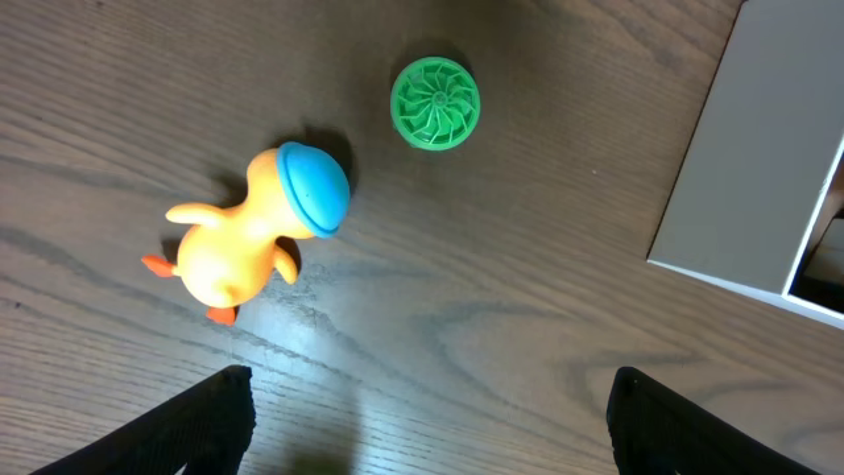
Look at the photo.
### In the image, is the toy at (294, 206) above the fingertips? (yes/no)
Yes.

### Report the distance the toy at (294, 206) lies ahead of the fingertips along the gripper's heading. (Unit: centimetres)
Along where the gripper points, the separation between its tips and the toy at (294, 206) is 12.7 cm.

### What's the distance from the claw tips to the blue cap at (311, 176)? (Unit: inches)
The separation between the fingertips and the blue cap at (311, 176) measures 5.8 in.

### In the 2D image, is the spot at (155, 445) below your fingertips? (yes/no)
Yes.

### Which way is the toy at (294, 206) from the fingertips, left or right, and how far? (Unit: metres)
The sideways correction needed to align the end effector with the toy at (294, 206) is 0.064 m to the left.

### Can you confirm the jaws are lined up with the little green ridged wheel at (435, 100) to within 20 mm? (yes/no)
no

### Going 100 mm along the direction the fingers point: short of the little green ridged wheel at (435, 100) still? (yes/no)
yes

